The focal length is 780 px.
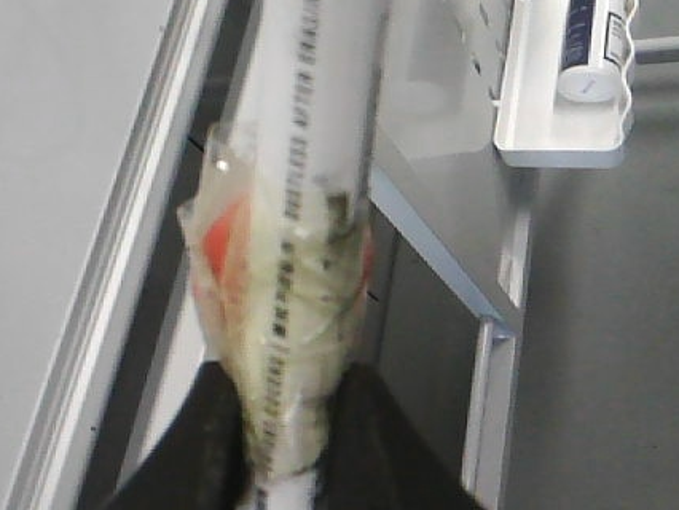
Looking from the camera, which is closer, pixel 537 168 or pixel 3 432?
pixel 3 432

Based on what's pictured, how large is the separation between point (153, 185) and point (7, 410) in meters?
0.07

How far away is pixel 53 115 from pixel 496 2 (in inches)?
17.47

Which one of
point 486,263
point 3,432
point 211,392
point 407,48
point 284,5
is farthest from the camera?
point 486,263

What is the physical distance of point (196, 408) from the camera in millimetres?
96

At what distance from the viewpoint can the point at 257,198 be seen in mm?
93

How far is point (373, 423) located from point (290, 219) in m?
0.03

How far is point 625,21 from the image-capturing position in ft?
1.82

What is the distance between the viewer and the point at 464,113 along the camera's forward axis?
501 mm

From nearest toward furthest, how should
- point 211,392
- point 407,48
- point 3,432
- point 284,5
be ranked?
point 284,5, point 211,392, point 3,432, point 407,48

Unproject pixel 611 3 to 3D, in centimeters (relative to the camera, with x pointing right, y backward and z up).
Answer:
(18.9, -55.3, 17.5)

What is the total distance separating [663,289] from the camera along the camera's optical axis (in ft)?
3.17

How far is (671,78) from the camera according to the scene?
105.8 cm

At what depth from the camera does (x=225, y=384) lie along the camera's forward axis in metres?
0.10

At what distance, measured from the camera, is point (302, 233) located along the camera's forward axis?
0.09m

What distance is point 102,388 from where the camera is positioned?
20.0 centimetres

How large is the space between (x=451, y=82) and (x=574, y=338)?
1.942ft

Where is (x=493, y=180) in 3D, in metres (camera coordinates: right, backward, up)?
(0.108, -0.558, 0.052)

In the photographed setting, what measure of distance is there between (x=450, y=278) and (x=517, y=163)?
0.12m

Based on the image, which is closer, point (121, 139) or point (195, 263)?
point (195, 263)

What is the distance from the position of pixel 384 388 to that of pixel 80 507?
0.12m

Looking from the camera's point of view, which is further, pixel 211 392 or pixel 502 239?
pixel 502 239

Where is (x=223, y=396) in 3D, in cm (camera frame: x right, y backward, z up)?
(-1.5, -10.0, -1.8)
